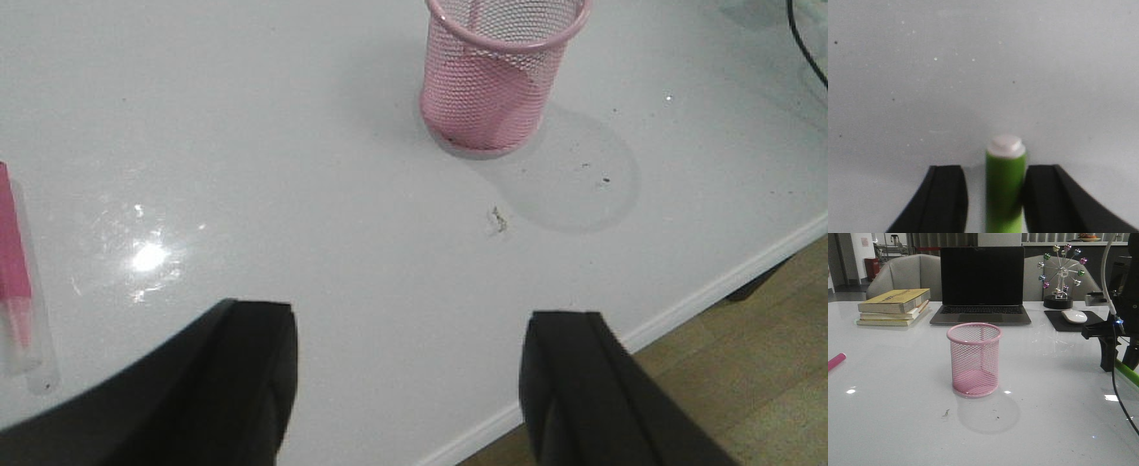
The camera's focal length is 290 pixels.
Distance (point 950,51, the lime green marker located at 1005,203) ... 6.4 cm
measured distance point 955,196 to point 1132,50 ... 8.7 cm
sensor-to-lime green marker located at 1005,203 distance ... 11.7 cm
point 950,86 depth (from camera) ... 11.7 cm
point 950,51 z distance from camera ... 11.3 cm
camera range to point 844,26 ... 11.1 cm
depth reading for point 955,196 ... 9.3 cm
